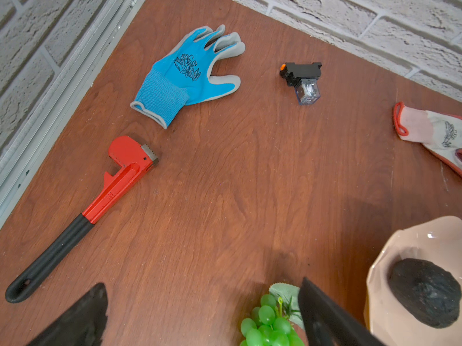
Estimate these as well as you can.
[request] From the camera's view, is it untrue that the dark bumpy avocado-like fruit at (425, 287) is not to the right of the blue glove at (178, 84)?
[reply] Yes.
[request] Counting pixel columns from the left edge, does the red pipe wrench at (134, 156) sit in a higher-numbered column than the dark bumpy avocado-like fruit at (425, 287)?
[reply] No.
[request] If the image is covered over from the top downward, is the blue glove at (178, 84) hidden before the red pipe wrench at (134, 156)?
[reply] Yes.
